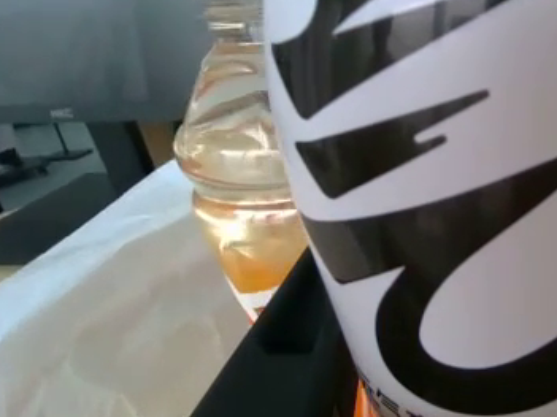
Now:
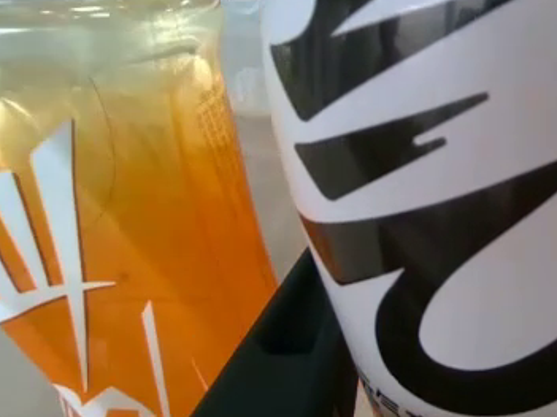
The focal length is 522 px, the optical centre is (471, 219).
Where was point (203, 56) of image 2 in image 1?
hidden
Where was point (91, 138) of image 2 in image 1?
hidden
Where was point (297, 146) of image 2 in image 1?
on the gripper
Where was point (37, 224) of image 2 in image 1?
hidden
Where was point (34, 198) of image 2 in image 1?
hidden
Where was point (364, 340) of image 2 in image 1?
on the gripper
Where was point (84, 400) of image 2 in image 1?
out of view
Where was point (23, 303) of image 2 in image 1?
hidden
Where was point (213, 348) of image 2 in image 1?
hidden
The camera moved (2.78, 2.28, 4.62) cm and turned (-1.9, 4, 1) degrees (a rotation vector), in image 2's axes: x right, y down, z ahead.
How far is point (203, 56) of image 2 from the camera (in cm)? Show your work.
In image 1: hidden, so can't triangulate
Depth by eye ≈ 11.7 cm
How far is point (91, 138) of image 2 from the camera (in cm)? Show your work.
In image 1: hidden, so can't triangulate
Depth by eye ≈ 9.7 cm
